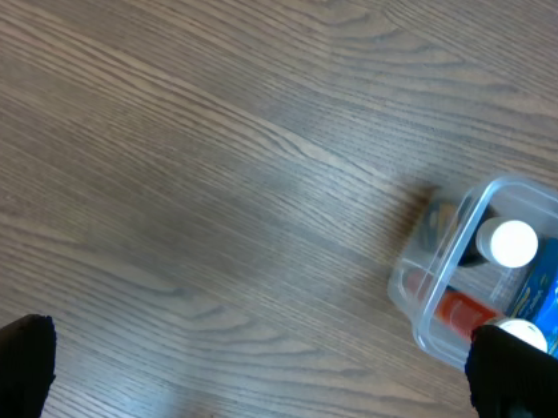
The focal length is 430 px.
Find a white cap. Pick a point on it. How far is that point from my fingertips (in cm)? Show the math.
Where the fingertips would meet: pixel (257, 340), depth ≈ 9.5 cm
White cap: pixel (508, 241), depth ≈ 26.3 cm
Forward = object depth − fingertip depth = 26.3 − 9.5 = 16.8 cm
Right of the fingertips ≈ 15.1 cm
Down from the fingertips ≈ -0.1 cm
Total distance = √(forward² + right² + down²) = √(16.8² + 15.1² + (-0.1)²) = 22.6 cm
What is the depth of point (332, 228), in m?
0.374
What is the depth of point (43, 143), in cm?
36.0
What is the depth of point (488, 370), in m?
0.087
